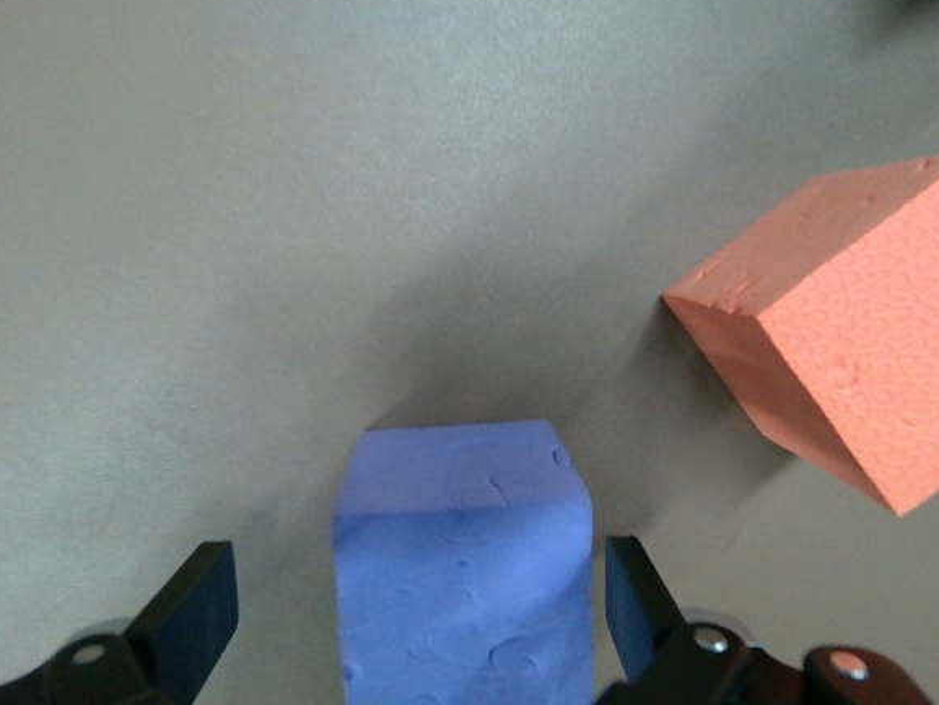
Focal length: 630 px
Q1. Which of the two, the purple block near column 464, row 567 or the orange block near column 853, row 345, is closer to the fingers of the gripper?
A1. purple block

